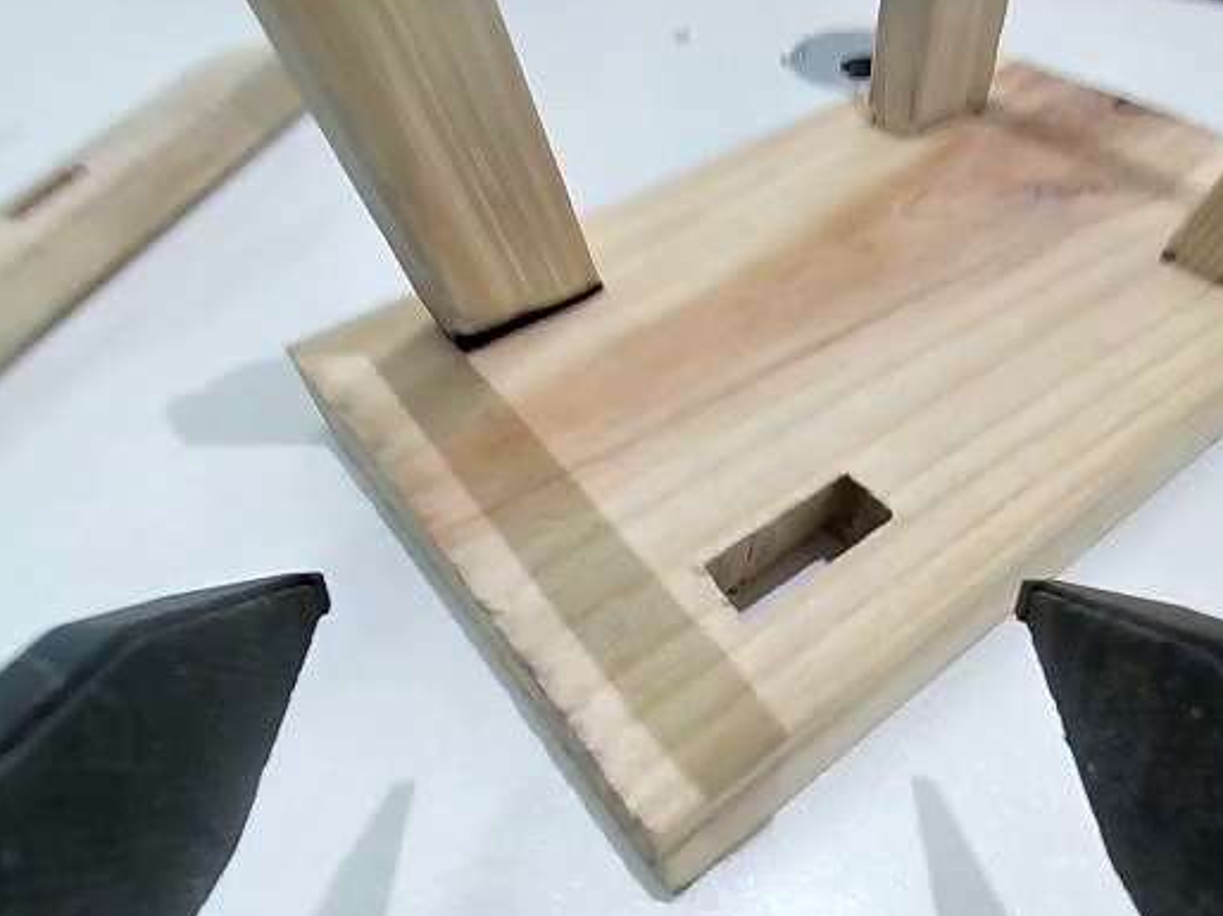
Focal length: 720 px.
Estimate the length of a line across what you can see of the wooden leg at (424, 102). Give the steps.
Actual span ≈ 4.0 cm
Endpoints: (338, 152), (513, 51)
Apparent span = √((513 - 338)² + (152 - 51)²) = 202 px
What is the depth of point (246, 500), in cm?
18.6
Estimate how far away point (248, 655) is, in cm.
8.4
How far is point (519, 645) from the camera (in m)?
0.128
